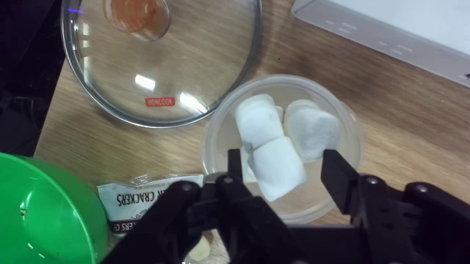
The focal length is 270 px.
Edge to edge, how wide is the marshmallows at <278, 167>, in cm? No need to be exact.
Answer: 3 centimeters
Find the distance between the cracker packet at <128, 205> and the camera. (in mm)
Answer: 237 millimeters
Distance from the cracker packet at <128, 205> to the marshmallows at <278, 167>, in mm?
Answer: 151 millimeters
